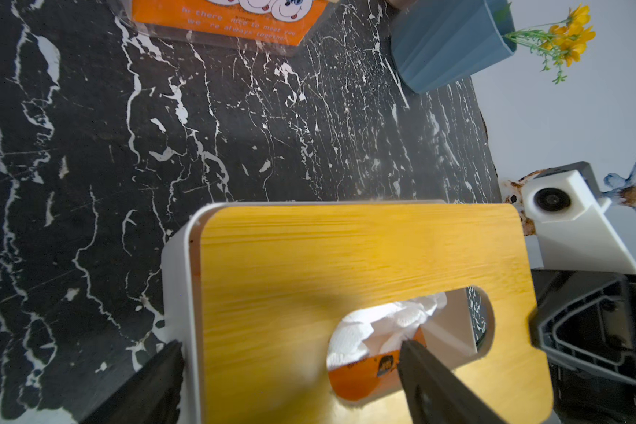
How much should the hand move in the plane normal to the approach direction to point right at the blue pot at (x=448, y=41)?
19.5 cm to the right, 13.1 cm up
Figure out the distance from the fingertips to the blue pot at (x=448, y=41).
about 38.8 cm
